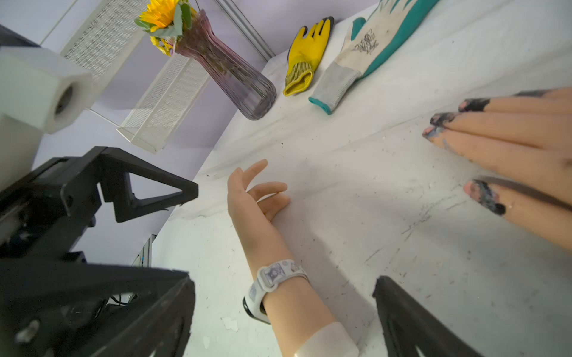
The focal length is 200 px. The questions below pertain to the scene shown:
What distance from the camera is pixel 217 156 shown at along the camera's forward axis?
1.997 feet

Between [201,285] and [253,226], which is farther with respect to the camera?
[201,285]

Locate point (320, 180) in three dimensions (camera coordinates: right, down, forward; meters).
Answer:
(0.048, 0.007, 0.256)

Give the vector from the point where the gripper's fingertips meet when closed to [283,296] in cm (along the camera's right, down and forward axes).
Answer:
(0.0, 3.7, 6.0)

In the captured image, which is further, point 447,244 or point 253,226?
point 253,226

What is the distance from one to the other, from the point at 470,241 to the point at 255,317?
166 millimetres

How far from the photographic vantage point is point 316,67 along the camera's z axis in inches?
16.17

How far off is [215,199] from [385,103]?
375 mm

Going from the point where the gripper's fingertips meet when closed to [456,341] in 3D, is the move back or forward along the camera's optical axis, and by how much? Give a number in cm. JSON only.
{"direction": "back", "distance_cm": 3.6}

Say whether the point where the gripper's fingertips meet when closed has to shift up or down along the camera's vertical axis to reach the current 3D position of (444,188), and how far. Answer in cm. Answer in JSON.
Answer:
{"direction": "up", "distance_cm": 4.0}

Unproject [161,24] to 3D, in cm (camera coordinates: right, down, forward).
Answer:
(-20.9, -24.0, 34.4)

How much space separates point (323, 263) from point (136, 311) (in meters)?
0.150

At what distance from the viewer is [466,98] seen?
170 mm

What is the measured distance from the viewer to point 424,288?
13.7cm

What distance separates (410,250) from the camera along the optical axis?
153mm

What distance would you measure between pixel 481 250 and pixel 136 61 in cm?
76.3

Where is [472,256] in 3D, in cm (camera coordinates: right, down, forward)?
(12.3, 5.0, 12.9)

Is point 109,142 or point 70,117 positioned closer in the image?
point 70,117

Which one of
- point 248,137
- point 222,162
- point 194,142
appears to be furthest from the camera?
point 194,142

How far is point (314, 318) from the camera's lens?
14.2cm

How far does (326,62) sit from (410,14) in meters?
0.158

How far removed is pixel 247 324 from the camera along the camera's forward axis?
0.739ft

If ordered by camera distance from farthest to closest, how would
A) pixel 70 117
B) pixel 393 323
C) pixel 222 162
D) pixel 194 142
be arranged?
1. pixel 194 142
2. pixel 222 162
3. pixel 70 117
4. pixel 393 323

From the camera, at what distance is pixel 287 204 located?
27.6 centimetres

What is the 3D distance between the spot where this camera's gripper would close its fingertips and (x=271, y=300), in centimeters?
7.4

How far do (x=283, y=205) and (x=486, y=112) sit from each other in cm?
21.0

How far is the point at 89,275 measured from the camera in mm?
93
